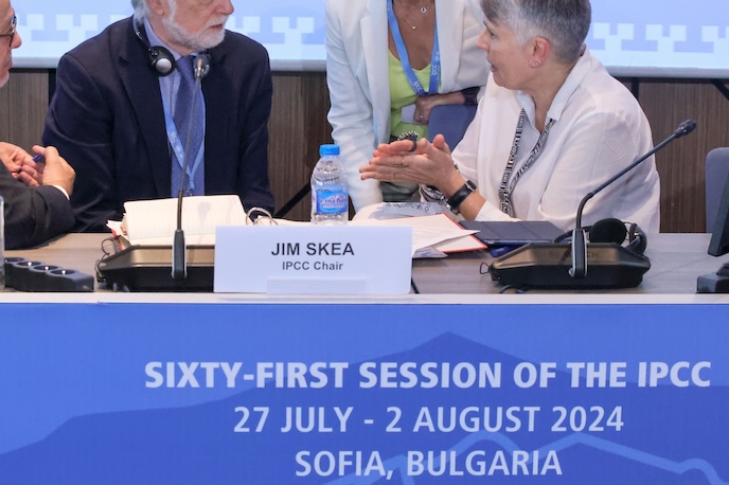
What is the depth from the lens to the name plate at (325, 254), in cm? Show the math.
Edges: (213, 260), (411, 260)
Real span across the line of sight: about 31.7 cm
Span in pixels = 411 - 213 = 198 px
Focal length: about 2890 px
Depth = focal length * real span / span in pixels = 2890 * 31.7 / 198 = 462.7 cm
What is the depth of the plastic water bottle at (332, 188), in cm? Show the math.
Edges: (329, 143), (330, 223)
Real span across the line of sight: about 14.5 cm
Span in pixels = sqrt((330 - 329)^2 + (223 - 143)^2) = 80 px
Depth = focal length * real span / span in pixels = 2890 * 14.5 / 80 = 523.8 cm
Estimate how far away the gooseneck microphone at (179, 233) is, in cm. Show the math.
Edges: (201, 54), (177, 279)
Real span across the line of sight: about 36.7 cm
Span in pixels = sqrt((201 - 177)^2 + (279 - 54)^2) = 226 px
Depth = focal length * real span / span in pixels = 2890 * 36.7 / 226 = 469.3 cm
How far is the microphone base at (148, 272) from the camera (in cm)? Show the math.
Edges: (96, 269), (214, 269)
Real span across the line of sight: about 19.1 cm
Span in pixels = 214 - 96 = 118 px
Depth = focal length * real span / span in pixels = 2890 * 19.1 / 118 = 467.8 cm
